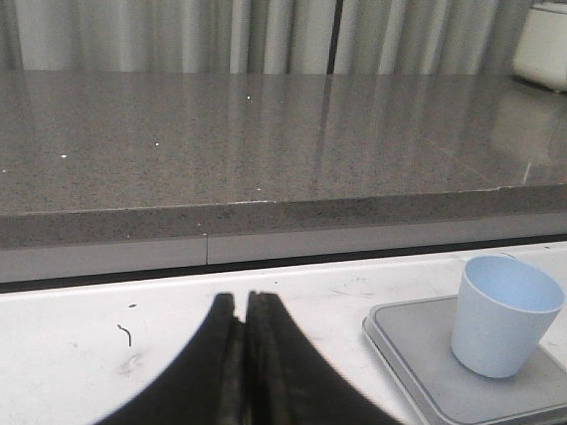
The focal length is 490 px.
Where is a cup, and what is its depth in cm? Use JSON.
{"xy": [502, 314], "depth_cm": 37.0}
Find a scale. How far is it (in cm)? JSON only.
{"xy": [448, 378], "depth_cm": 41.0}
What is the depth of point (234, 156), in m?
0.664
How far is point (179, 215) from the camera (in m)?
0.535
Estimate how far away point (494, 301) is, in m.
0.369
